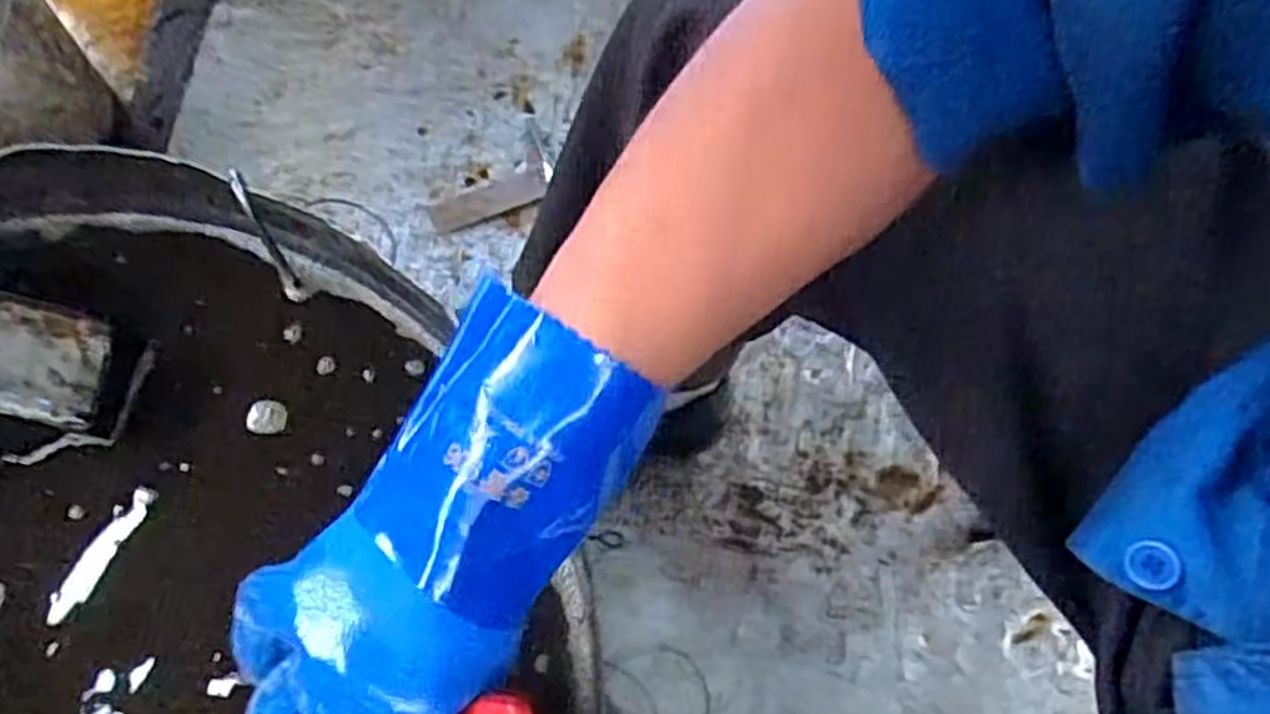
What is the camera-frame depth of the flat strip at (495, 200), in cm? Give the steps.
Edges: (430, 222), (546, 180)
Actual size across the line of sight ≈ 13.0 cm
Size in pixels = sqrt((546 - 430)^2 + (222 - 180)^2) = 123 px
Focal length ≈ 890 px
Distance from the camera = focal length * actual size / size in pixels = 890 * 13.0 / 123 = 94.1 cm
